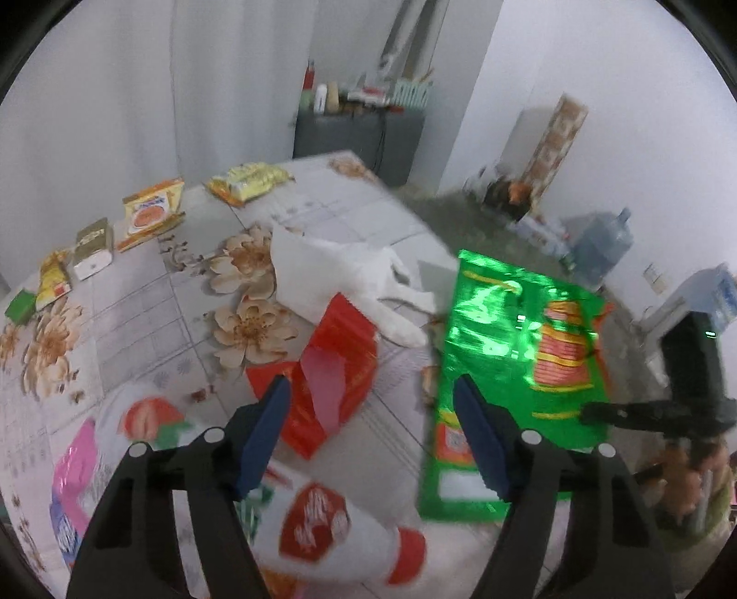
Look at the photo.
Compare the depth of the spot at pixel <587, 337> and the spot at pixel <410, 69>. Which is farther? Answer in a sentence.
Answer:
The spot at pixel <410, 69> is further.
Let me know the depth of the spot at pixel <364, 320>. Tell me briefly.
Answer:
About 21.5 centimetres.
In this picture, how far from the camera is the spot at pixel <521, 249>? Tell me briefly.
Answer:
Around 122.7 centimetres.
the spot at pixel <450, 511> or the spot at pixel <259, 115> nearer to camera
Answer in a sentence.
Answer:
The spot at pixel <450, 511> is in front.
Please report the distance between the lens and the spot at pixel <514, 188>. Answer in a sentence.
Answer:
It's about 117.1 centimetres away.
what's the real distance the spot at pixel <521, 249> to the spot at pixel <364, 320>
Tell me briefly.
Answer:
Just about 130.5 centimetres.
